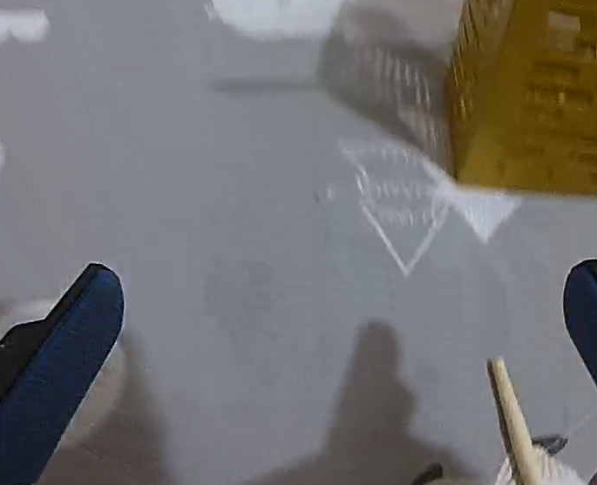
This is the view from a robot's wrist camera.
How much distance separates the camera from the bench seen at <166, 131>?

That's 23 centimeters.

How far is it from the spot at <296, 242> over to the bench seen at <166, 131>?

I'd say 8 centimeters.

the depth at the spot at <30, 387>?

About 8 centimeters from the camera.

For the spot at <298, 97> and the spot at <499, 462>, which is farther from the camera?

The spot at <298, 97> is deeper.

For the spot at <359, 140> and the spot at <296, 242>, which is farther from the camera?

It's the spot at <359, 140>.

